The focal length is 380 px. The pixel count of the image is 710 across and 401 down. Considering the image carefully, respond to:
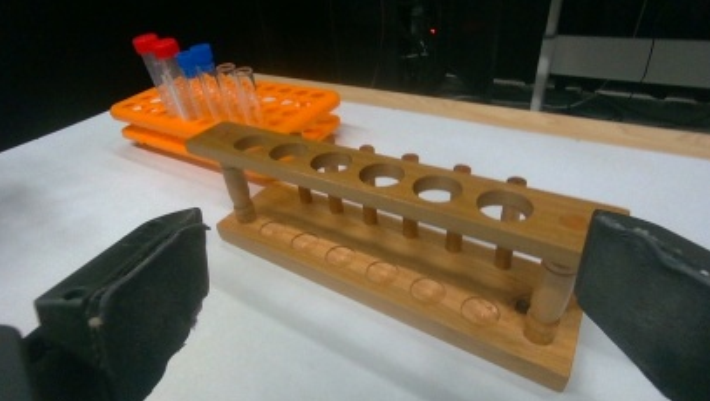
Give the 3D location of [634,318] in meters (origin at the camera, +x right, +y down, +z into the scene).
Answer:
(0.054, 0.023, 0.073)

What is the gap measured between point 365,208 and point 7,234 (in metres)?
0.315

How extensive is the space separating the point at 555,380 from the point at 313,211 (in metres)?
0.183

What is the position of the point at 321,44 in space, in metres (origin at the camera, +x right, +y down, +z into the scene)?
(-0.143, -0.673, 1.632)

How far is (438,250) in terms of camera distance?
24.2 cm

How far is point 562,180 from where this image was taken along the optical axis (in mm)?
315

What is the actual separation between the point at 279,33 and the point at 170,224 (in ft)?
5.746

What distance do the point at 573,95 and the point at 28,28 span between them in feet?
6.903

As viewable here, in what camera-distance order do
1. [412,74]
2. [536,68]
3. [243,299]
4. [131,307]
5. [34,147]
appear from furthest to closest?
[536,68], [412,74], [34,147], [243,299], [131,307]

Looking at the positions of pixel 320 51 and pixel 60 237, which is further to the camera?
pixel 320 51

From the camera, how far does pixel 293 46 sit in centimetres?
169.3

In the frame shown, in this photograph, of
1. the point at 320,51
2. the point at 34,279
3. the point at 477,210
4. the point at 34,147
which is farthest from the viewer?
the point at 320,51

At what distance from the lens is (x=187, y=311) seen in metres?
0.078

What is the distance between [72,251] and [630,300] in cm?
35.7

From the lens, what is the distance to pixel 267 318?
0.751 ft

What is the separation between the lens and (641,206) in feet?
0.917

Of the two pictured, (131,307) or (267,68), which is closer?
(131,307)

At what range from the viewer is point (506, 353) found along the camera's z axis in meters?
0.184

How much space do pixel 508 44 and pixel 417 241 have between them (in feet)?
6.962

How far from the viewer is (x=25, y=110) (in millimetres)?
885

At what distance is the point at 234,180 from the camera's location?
260 mm

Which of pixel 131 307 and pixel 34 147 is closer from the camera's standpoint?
pixel 131 307

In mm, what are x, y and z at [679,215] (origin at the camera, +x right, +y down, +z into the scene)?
(229, 10, 268)
